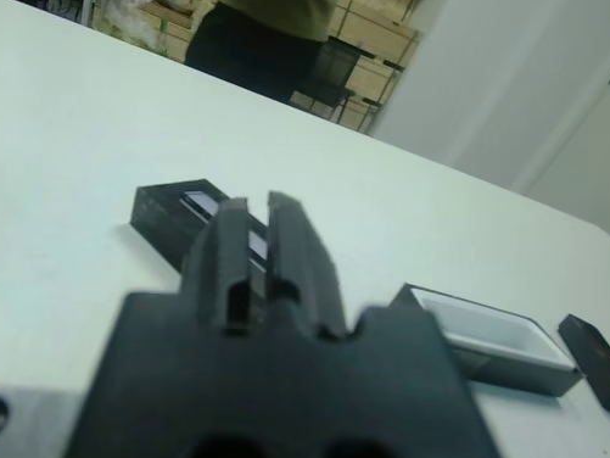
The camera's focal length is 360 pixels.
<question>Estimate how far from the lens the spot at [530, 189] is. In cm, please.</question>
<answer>304.8cm</answer>
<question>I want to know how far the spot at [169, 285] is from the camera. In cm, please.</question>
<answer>17.6cm</answer>
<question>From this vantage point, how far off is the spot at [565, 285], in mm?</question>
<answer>434mm</answer>
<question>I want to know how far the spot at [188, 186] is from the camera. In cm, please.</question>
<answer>20.7cm</answer>
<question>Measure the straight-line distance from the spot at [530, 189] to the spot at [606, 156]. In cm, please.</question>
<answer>57.9cm</answer>
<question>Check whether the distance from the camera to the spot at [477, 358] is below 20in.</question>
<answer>Yes</answer>
